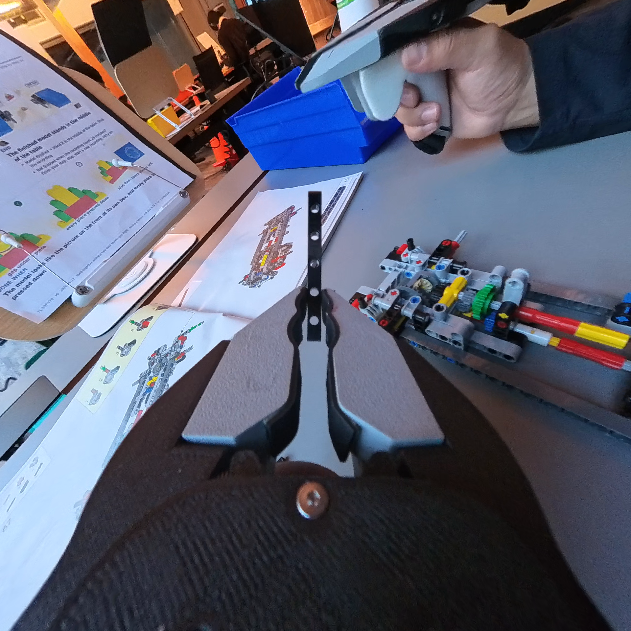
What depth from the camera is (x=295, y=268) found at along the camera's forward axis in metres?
0.285

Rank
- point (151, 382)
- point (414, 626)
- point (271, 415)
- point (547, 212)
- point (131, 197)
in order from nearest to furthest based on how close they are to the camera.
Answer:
point (414, 626) → point (271, 415) → point (547, 212) → point (151, 382) → point (131, 197)

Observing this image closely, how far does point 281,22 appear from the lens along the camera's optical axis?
2.303 m

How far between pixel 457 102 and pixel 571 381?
0.260m

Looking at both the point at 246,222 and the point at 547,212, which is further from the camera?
the point at 246,222

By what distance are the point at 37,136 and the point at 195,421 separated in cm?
47.1

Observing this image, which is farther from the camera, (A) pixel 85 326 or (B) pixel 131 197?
(A) pixel 85 326

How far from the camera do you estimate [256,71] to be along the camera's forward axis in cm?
291.6

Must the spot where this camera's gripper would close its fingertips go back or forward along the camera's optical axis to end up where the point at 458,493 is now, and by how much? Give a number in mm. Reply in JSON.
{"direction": "back", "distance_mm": 98}

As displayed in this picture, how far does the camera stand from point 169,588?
0.131 ft

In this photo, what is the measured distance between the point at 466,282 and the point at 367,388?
130 mm

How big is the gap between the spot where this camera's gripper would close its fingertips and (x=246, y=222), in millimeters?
309

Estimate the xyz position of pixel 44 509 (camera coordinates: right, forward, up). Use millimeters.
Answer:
(-222, 217, -159)

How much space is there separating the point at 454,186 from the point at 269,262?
0.210 meters

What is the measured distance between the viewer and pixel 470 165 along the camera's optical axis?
27.8cm

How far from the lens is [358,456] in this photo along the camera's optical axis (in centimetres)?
7.4

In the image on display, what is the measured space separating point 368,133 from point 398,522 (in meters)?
0.409

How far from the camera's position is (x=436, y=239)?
23.3 cm

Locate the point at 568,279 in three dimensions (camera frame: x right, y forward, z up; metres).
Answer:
(0.159, 0.167, 0.023)

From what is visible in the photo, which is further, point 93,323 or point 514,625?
point 93,323

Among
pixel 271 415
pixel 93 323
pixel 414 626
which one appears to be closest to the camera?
pixel 414 626

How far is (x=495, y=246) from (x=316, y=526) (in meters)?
0.227

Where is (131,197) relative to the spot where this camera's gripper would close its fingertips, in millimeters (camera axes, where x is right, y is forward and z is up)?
(-252, 211, 147)

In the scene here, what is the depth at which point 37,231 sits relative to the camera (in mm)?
303

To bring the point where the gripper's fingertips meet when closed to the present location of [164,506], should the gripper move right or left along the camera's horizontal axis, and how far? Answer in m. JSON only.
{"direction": "left", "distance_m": 0.028}

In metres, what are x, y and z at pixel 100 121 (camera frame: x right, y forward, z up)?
(-0.299, 0.368, 0.270)

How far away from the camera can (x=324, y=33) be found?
8.808ft
